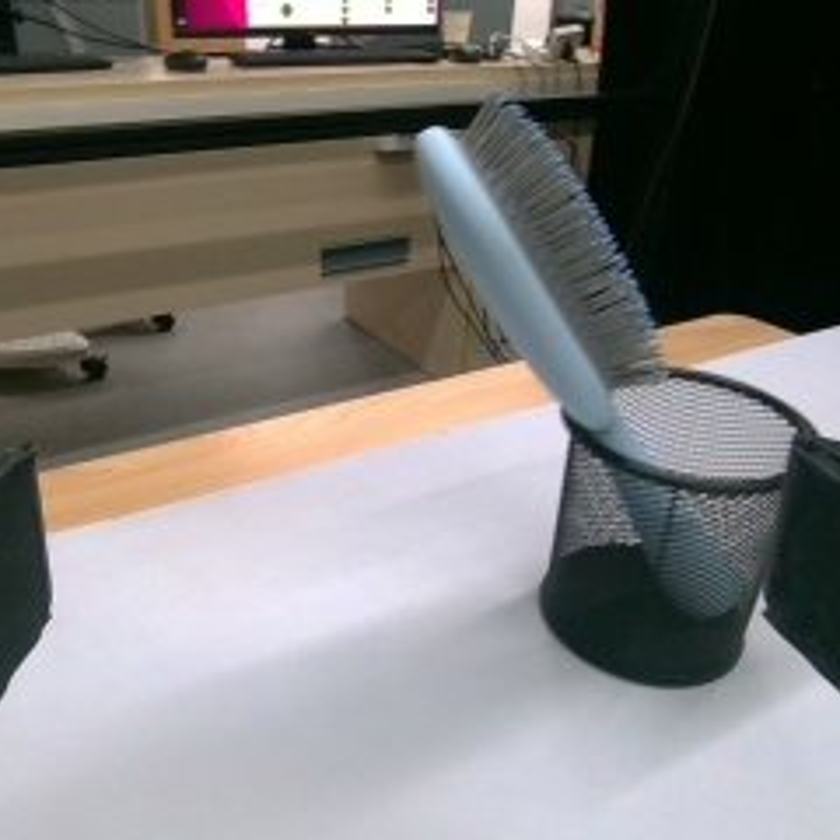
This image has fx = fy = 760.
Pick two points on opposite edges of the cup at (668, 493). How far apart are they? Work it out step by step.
True span ≈ 12.5 cm
Edge pixels: (613, 673), (705, 376)
Apparent span = √((705 - 613)² + (673 - 376)²) = 311 px
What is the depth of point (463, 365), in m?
1.807
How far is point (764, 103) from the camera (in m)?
1.371
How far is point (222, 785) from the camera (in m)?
0.258
